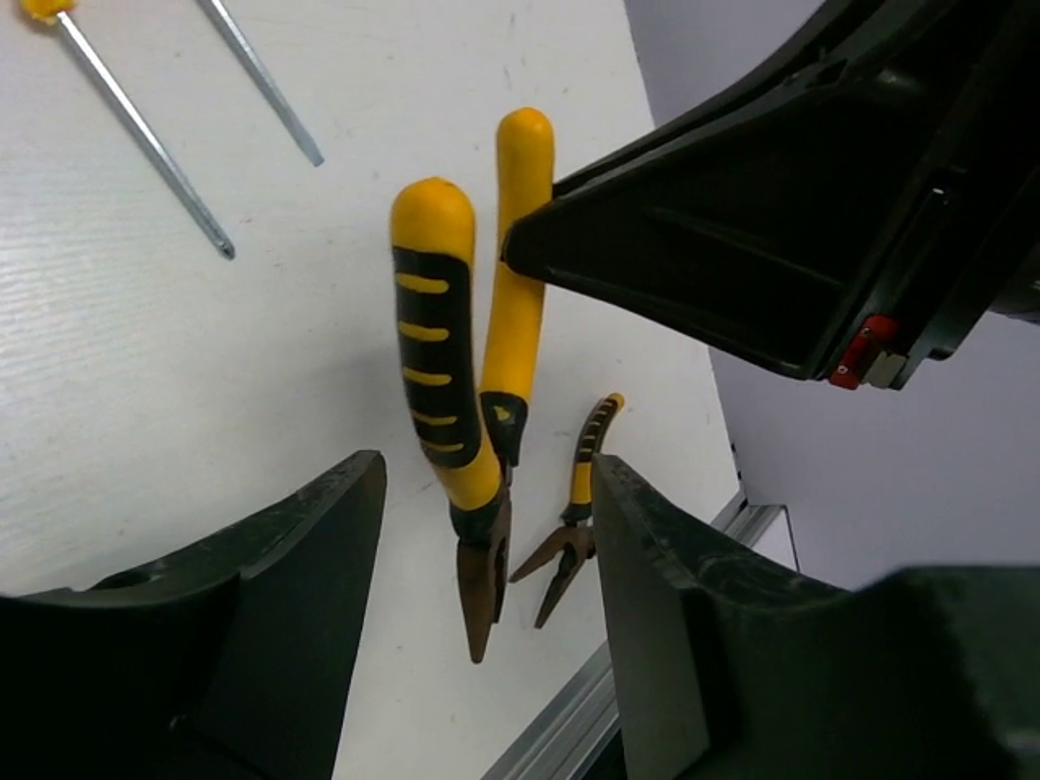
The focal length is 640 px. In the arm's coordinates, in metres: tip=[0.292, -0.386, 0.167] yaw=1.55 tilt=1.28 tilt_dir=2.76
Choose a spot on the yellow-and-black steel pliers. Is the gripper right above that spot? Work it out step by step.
Yellow-and-black steel pliers: pixel (455, 423)
Going straight down, the gripper lands at: (484, 467)
Gap right in the image ≈ -0.026 m
Gap up in the image ≈ 0.005 m
Image right, in the arm's axes = (cos(yaw), sin(yaw)) = (cos(1.55), sin(1.55)) = (0.021, 1.000)
Image up, in the arm's axes = (-sin(yaw), cos(yaw)) = (-1.000, 0.021)
Move = gap right × image right + gap up × image up = -0.026 × (0.021, 1.000) + 0.005 × (-1.000, 0.021) = (-0.006, -0.026) m
New position = tip + move = (0.292, -0.386) + (-0.006, -0.026) = (0.286, -0.412) m
Length of the move = √((-0.006)² + (-0.026)²) = 0.027 m
Lined up (within 0.02 m)? 0.027 ≥ 0.02, so no
